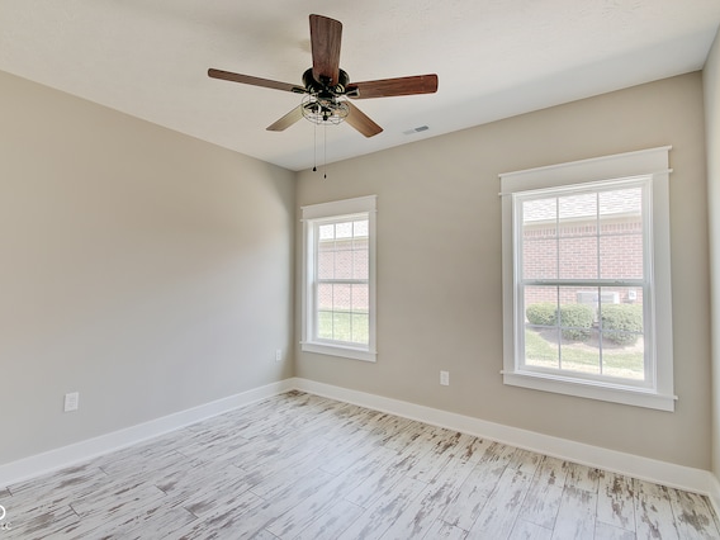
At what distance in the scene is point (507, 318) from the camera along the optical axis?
9.53 ft

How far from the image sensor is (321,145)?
3.59 meters

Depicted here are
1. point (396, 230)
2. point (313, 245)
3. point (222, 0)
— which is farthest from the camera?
point (313, 245)

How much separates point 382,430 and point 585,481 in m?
1.55

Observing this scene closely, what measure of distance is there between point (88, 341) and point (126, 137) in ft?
5.58

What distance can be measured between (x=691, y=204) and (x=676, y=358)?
3.35ft

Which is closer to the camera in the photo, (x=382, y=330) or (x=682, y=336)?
(x=682, y=336)

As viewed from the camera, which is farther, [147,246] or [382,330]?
[382,330]

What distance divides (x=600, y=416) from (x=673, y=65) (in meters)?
2.42

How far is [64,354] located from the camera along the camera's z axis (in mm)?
2541

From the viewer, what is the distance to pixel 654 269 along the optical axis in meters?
2.37

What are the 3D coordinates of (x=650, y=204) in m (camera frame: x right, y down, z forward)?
(2.02, -0.45, 2.41)

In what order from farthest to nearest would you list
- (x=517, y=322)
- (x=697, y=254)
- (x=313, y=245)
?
(x=313, y=245) → (x=517, y=322) → (x=697, y=254)

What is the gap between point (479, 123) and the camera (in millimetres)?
3106

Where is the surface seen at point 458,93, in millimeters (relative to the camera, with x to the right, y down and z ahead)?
(736, -1327, 2593)

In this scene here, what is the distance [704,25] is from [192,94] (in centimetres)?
323

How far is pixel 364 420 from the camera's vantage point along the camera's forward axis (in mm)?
3383

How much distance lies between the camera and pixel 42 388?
96.1 inches

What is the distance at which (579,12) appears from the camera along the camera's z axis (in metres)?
1.81

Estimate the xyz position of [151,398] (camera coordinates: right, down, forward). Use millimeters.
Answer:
(-1833, 1130, 3021)

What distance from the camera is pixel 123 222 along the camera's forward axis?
2.90 metres

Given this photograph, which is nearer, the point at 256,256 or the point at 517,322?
the point at 517,322

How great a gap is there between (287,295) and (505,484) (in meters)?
2.98
